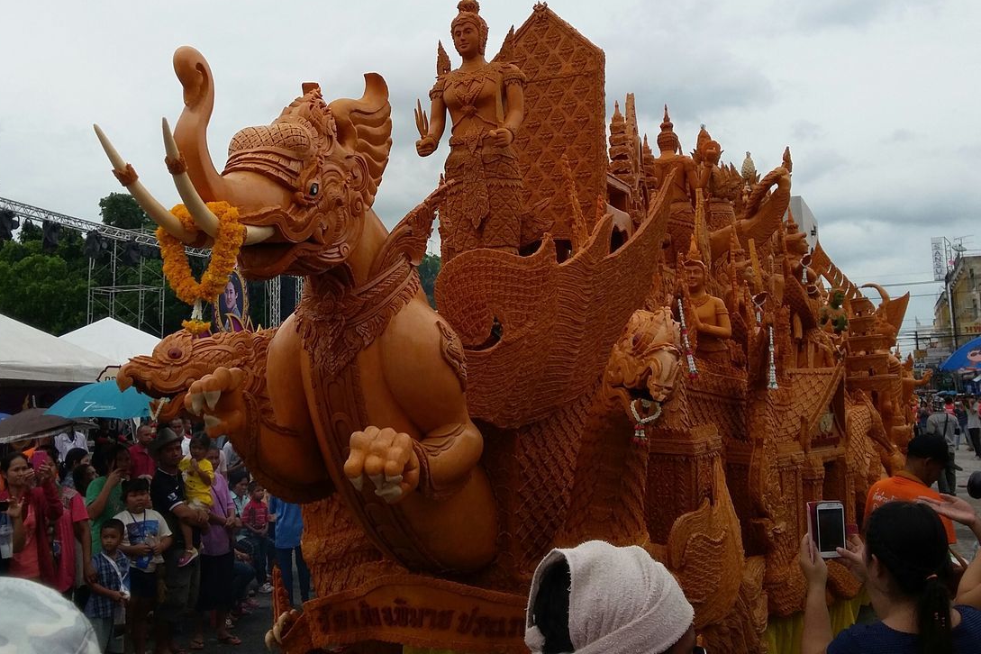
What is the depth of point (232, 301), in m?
4.22
